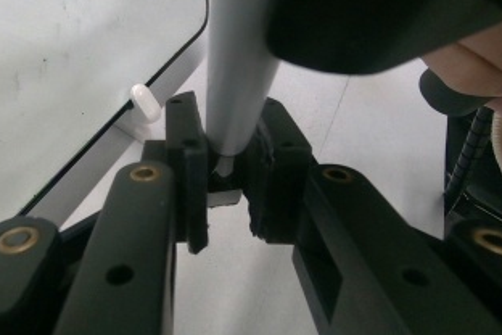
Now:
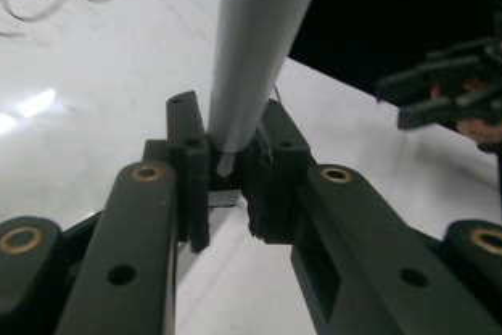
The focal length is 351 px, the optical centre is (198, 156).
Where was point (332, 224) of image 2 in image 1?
on the gripper
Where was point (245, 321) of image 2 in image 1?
hidden
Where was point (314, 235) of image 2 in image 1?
on the gripper
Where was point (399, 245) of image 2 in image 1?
on the gripper
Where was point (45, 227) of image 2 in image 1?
on the gripper
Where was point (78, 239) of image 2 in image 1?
on the gripper
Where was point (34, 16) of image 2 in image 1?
out of view
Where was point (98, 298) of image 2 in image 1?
on the gripper
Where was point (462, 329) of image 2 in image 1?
on the gripper
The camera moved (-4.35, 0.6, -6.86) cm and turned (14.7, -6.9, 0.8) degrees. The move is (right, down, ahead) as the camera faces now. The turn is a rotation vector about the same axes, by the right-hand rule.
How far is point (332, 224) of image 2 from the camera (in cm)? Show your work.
Same point in image 1: it moves with the camera, so can't triangulate
Depth by eye: about 6.5 cm
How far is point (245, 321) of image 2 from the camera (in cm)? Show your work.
Same point in image 1: hidden, so can't triangulate
Depth by eye: about 21.5 cm
